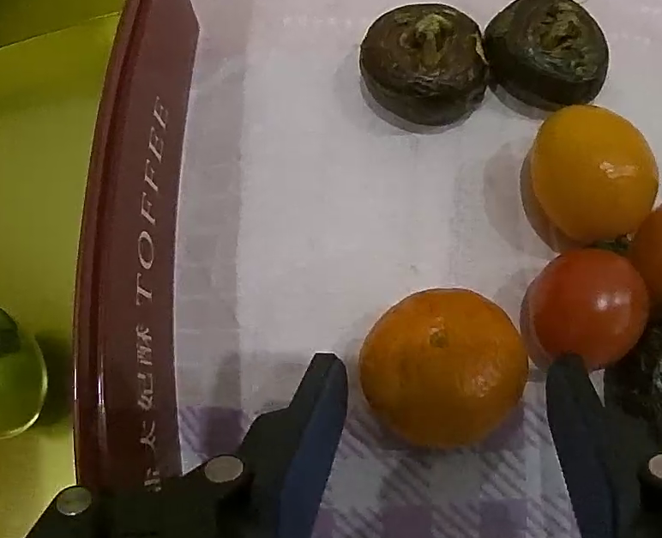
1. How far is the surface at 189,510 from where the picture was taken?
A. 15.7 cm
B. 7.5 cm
B
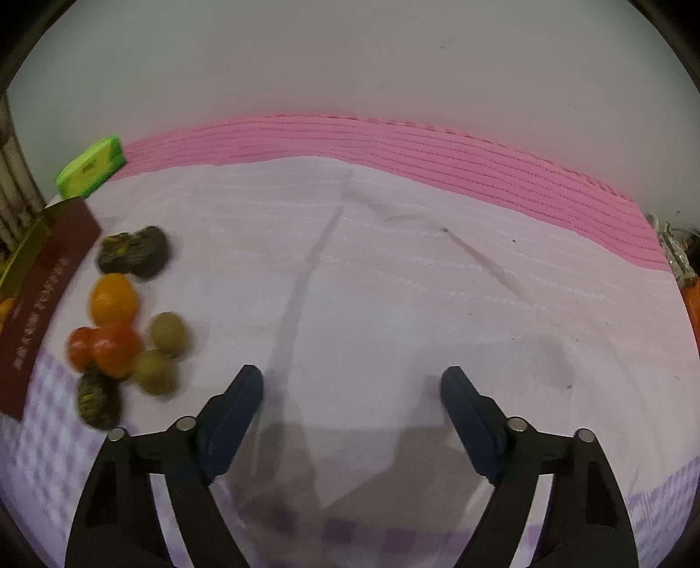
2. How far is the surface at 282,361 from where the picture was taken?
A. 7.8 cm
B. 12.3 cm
B
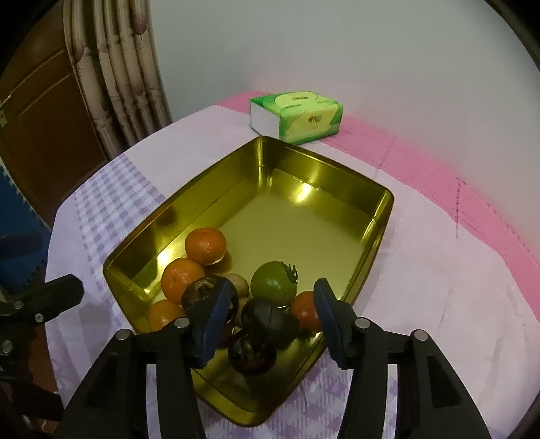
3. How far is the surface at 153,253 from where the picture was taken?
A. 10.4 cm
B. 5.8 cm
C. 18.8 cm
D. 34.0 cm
C
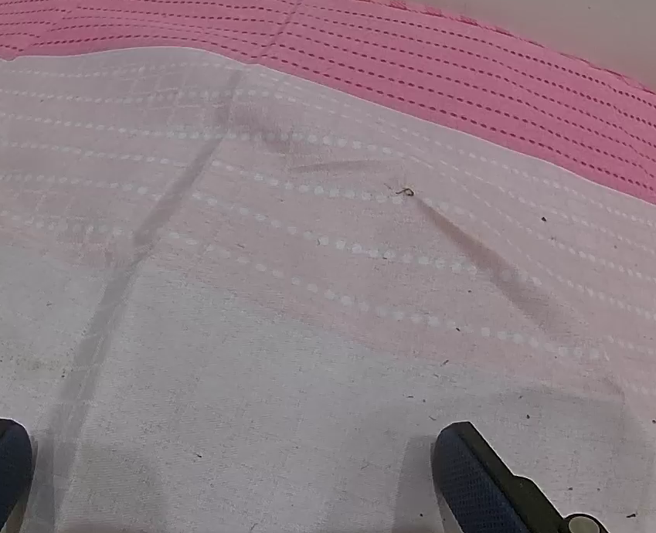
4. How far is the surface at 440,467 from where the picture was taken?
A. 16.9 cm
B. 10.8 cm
B
